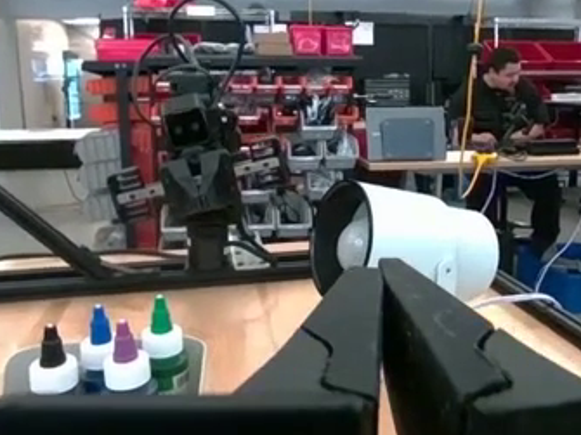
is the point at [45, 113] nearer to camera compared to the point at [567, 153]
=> no
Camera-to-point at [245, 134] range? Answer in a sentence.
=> The point at [245, 134] is at a depth of 2.30 m.
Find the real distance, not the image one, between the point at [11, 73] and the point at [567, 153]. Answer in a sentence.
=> In the real scene, the point at [11, 73] and the point at [567, 153] are separated by 4.50 m, point to point.
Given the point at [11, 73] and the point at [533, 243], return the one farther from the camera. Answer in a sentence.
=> In terms of distance to the camera, between the point at [11, 73] and the point at [533, 243] the larger belongs to the point at [11, 73].
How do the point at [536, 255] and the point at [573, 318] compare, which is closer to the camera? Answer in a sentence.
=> Between the point at [573, 318] and the point at [536, 255], the nearer to the camera turns out to be the point at [573, 318].
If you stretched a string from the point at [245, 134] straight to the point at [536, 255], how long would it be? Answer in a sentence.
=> From the point at [245, 134] to the point at [536, 255] it is 1.71 m.
